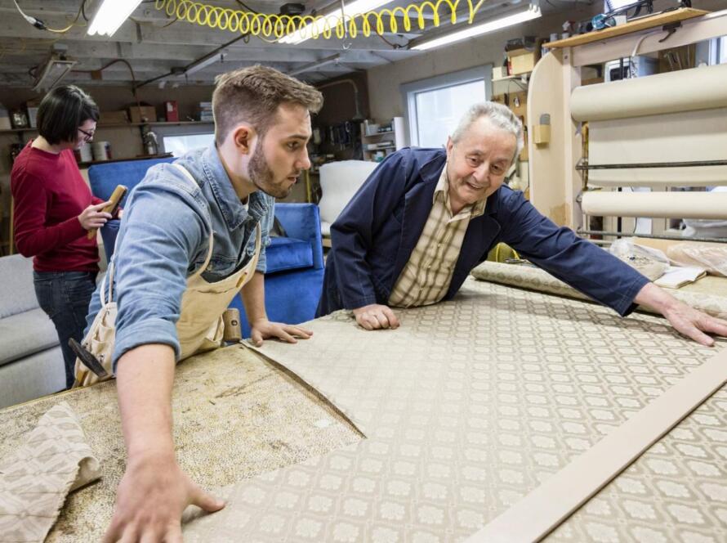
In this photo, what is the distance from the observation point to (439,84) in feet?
20.4

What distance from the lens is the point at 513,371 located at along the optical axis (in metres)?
1.05

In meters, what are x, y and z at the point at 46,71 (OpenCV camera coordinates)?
(-2.84, -1.79, 4.61)

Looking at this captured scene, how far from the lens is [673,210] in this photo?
5.82ft

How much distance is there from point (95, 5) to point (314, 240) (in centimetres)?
197

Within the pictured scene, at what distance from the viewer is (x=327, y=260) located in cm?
174

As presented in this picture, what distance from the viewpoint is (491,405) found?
0.92 m

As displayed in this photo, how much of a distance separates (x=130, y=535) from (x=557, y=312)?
1.17 meters

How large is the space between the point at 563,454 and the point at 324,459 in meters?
0.36

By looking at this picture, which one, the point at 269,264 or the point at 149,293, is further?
the point at 269,264

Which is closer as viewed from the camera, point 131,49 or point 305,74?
point 131,49

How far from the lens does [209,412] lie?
95cm

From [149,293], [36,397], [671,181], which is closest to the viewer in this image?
[149,293]

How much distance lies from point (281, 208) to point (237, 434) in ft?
9.61

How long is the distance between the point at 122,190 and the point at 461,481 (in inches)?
60.1

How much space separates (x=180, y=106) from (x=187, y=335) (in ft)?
23.7

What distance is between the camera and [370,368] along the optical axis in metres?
1.11

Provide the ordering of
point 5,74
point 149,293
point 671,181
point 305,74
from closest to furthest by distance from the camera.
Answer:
point 149,293 < point 671,181 < point 5,74 < point 305,74

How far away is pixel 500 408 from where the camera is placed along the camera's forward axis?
906mm

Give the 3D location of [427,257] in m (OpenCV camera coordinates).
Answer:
(0.19, -0.04, 1.52)

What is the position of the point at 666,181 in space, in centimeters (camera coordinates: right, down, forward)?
(105, -31, 179)

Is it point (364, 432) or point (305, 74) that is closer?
point (364, 432)

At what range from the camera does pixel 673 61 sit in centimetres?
386
